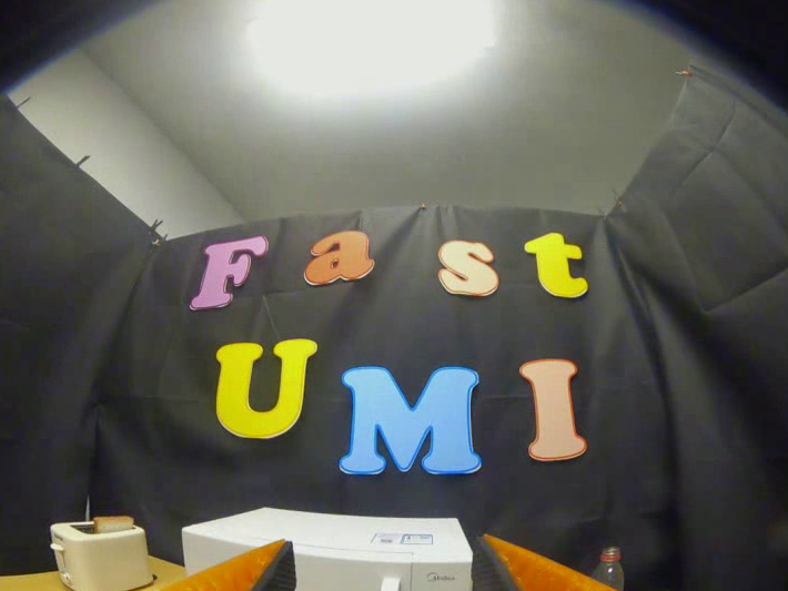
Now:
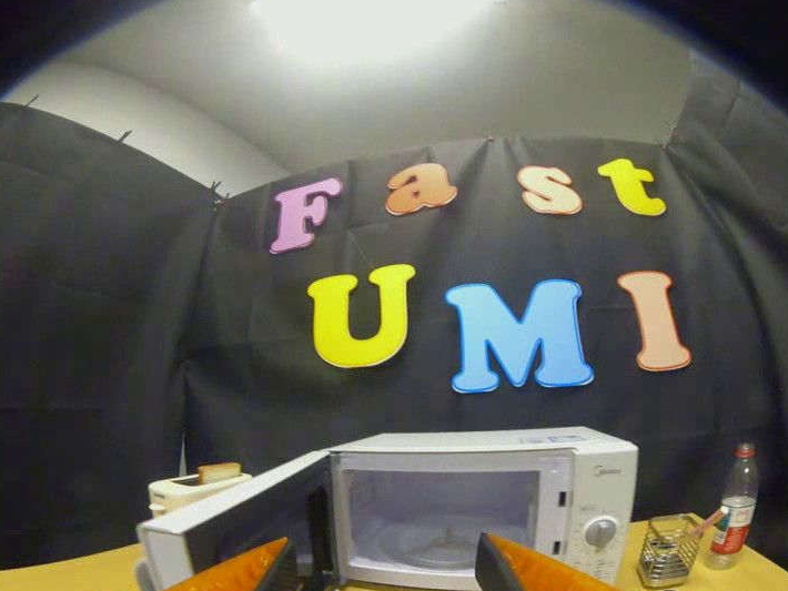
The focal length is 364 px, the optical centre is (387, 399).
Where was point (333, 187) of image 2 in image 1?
[259, 247]
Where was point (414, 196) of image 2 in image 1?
[332, 267]
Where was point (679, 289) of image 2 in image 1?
[584, 378]
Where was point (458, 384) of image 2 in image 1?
[345, 465]
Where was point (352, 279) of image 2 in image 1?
[258, 349]
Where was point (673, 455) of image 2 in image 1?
[558, 540]
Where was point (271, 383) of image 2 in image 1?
[171, 441]
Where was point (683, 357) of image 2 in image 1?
[577, 447]
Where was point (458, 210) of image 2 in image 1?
[372, 285]
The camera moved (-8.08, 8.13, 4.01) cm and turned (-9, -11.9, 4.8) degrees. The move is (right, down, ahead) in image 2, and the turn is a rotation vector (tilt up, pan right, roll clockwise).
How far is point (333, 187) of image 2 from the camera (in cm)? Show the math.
Match in image 1: (259, 247)
Lens distortion: too large to triangulate
Depth ~ 103.9 cm
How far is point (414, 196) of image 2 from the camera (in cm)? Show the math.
Match in image 1: (332, 267)
Lens distortion: too large to triangulate
Depth ~ 94.5 cm
